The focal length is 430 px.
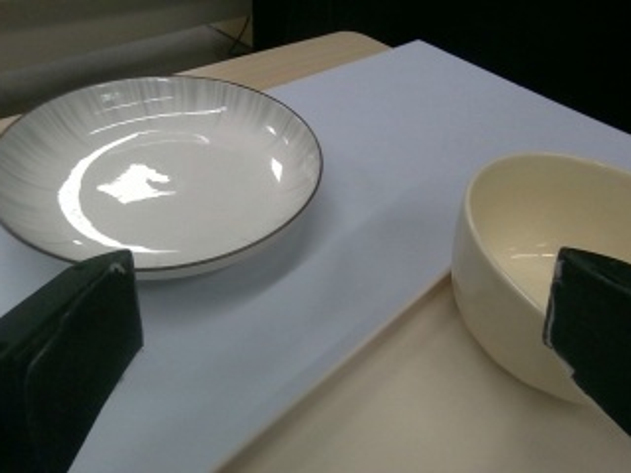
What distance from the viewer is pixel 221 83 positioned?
29.9 centimetres

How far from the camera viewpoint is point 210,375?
18.4 centimetres

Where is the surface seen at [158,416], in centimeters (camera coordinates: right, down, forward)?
(-6.3, 7.2, 16.9)

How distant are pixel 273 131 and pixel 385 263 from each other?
118 mm

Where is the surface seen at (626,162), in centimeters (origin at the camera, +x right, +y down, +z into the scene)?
(25.1, -6.0, 35.3)

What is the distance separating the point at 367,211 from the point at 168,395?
15.6 centimetres

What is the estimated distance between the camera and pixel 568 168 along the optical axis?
8.67 inches

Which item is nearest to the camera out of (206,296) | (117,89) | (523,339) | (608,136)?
(523,339)

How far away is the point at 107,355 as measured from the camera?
0.248 feet

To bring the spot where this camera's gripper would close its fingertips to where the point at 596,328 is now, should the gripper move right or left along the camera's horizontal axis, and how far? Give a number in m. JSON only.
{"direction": "right", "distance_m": 0.045}

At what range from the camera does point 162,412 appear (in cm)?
17.0

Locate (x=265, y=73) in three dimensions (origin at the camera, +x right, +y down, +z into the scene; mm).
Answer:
(-51, -162, 425)

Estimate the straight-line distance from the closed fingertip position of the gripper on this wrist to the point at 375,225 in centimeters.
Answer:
15.3

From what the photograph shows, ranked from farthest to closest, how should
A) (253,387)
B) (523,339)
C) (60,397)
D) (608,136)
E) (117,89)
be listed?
(608,136) → (117,89) → (253,387) → (523,339) → (60,397)

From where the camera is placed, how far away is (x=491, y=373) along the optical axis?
199mm

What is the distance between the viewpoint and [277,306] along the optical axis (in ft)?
0.698

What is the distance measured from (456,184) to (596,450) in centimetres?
17.6

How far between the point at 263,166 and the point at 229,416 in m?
0.157

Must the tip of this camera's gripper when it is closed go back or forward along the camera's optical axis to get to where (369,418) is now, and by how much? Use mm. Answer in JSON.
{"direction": "forward", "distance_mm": 62}

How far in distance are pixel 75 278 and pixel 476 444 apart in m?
0.167

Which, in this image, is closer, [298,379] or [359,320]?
[298,379]

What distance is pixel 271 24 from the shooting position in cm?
124.8

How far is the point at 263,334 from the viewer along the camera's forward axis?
20.1 centimetres

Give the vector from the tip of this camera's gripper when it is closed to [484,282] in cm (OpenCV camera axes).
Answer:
(5.8, 1.0, 5.1)

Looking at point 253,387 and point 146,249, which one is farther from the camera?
point 146,249

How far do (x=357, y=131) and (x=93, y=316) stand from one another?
28.9 cm

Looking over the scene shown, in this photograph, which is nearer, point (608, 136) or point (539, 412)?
point (539, 412)
